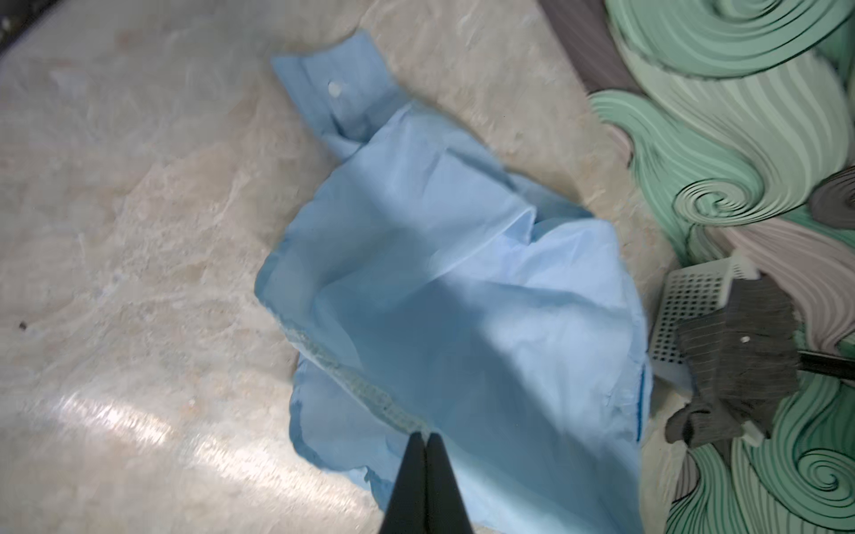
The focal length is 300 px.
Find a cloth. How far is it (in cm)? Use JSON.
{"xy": [737, 345], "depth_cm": 61.9}
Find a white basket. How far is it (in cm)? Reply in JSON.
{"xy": [696, 292], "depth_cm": 53.6}
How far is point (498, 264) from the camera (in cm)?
34.2
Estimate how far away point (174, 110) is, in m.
0.220
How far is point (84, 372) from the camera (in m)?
0.201
